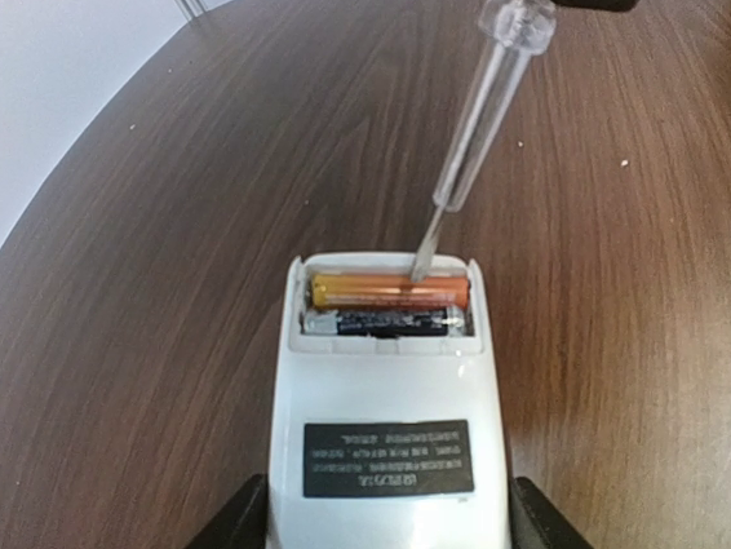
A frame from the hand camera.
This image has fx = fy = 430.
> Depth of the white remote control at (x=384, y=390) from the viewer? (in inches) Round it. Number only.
4
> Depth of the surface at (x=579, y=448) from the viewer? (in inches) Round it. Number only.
4
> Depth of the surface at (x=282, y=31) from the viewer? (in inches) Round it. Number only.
14
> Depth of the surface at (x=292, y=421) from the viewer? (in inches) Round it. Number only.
4
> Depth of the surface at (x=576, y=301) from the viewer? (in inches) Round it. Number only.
5
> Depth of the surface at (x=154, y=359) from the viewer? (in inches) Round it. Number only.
7
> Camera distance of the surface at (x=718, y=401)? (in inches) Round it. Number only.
3
